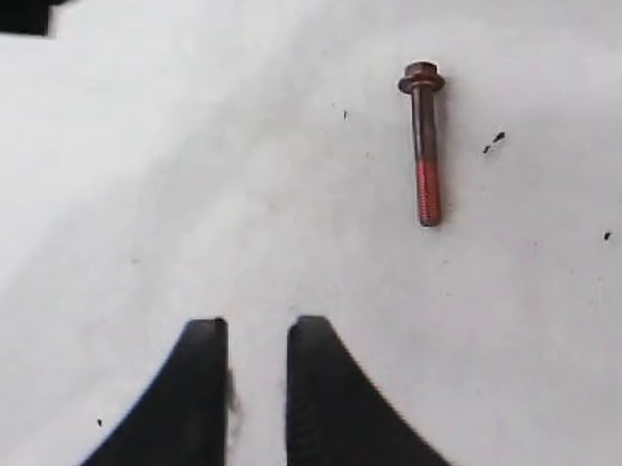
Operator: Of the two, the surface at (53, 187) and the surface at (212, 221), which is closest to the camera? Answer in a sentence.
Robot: For the surface at (53, 187) versus the surface at (212, 221), closer to the camera is the surface at (212, 221).
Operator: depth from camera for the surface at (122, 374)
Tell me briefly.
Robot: The surface at (122, 374) sits 40.5 cm from the camera.
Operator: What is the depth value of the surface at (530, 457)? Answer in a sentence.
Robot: The range from the camera to the surface at (530, 457) is 27.9 cm.
